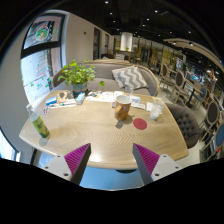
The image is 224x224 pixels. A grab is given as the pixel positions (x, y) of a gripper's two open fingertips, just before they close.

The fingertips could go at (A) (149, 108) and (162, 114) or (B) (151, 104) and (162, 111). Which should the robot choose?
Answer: B

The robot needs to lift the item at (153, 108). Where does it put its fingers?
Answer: [[151, 104], [163, 110]]

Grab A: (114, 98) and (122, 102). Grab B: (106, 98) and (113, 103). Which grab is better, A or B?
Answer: A

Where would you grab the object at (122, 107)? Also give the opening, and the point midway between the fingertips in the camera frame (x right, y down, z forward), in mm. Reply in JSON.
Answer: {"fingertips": [[114, 106], [131, 106]], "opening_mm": 90, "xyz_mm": [56, -28, 462]}

